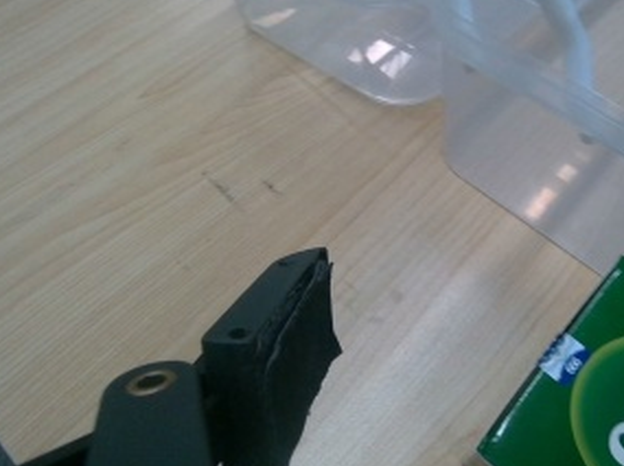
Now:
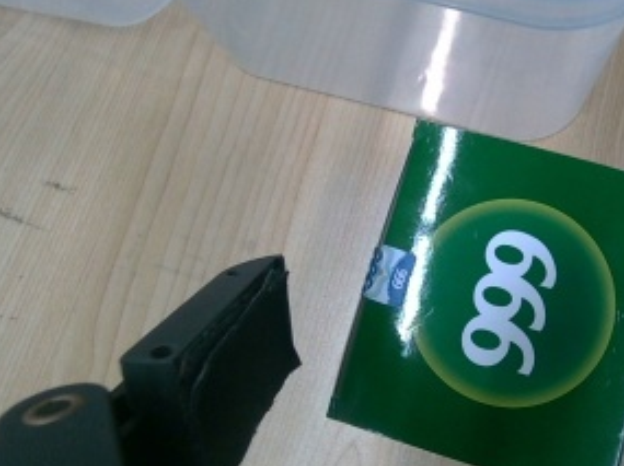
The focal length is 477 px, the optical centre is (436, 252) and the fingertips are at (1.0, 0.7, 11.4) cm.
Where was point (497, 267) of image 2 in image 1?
out of view
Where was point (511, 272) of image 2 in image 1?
out of view
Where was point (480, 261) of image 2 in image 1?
out of view
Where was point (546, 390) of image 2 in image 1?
out of view
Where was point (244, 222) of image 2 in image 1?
[401, 275]
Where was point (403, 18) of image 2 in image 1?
[599, 169]
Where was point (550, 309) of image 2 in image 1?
out of view
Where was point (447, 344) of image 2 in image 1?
[597, 434]
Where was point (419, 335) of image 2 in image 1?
[575, 417]
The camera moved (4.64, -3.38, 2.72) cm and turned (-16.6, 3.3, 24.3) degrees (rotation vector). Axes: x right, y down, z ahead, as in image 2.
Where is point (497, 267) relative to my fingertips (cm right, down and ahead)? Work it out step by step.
In image 1: out of view, so can't triangulate
Depth ≈ 12.6 cm
Right of the camera = (x - centre x) * depth / focal length = (497 - 436) * 12.6 / 477 = 1.6 cm
Down from the camera = (y - centre y) * depth / focal length = (267 - 252) * 12.6 / 477 = 0.4 cm
Offset = (right, down, depth) - fingertips = (1.6, 0.4, 12.6) - (1.0, 0.7, 11.4) = (0.6, -0.3, 1.2) cm
Is that point where the fingertips would close? maybe
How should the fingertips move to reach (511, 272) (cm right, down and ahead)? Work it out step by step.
In image 1: out of view, so can't triangulate
Depth ≈ 12.6 cm
Right of the camera = (x - centre x) * depth / focal length = (511 - 436) * 12.6 / 477 = 2.0 cm
Down from the camera = (y - centre y) * depth / focal length = (272 - 252) * 12.6 / 477 = 0.5 cm
Offset = (right, down, depth) - fingertips = (2.0, 0.5, 12.6) - (1.0, 0.7, 11.4) = (1.0, -0.2, 1.2) cm
Is that point where the fingertips would close? maybe
